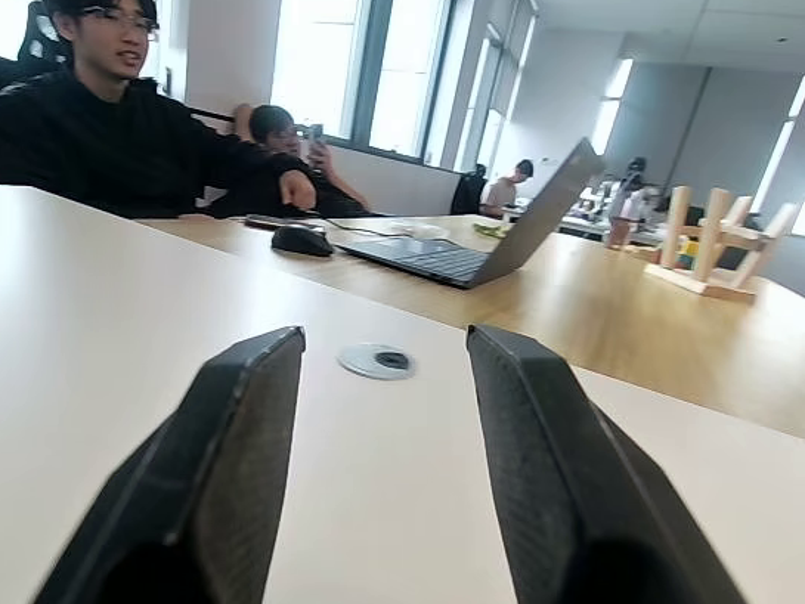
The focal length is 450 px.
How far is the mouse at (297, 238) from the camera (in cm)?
65.1
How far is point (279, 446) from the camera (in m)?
0.081
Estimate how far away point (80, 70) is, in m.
0.954
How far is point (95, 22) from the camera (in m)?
0.904
